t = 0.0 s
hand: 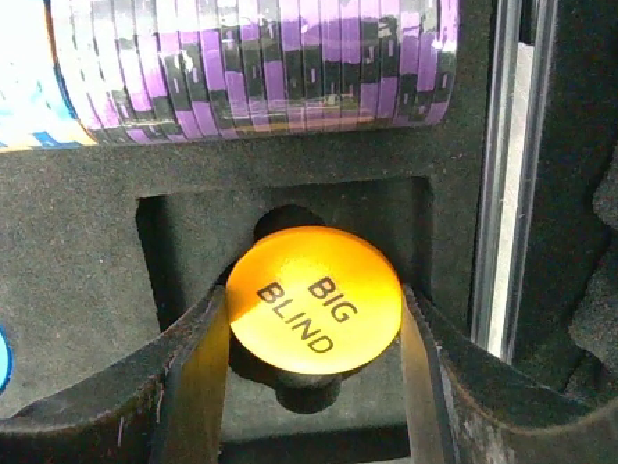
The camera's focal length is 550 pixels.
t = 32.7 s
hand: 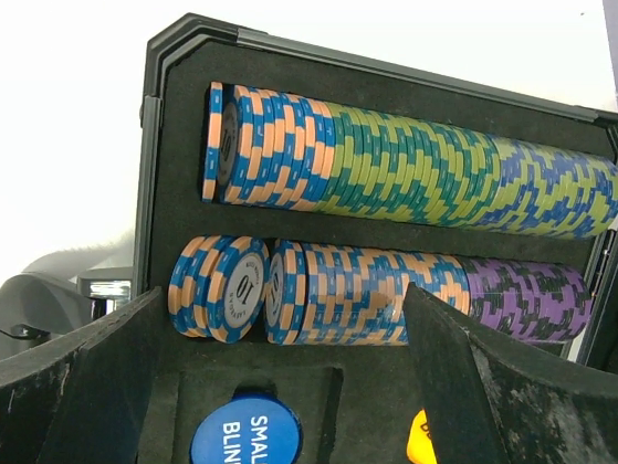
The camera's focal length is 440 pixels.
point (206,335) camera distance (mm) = 149
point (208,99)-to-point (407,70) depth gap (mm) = 22
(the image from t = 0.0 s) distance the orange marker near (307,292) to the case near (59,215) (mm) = 61
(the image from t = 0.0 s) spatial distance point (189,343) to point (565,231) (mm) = 84
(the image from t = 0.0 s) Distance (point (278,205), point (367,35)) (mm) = 55
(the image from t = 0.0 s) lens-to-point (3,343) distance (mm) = 157
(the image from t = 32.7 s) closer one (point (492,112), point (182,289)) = point (182,289)
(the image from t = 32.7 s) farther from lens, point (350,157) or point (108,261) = point (108,261)
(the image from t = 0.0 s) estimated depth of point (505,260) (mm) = 127
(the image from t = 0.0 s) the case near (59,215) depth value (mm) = 124
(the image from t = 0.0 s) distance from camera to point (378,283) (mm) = 140
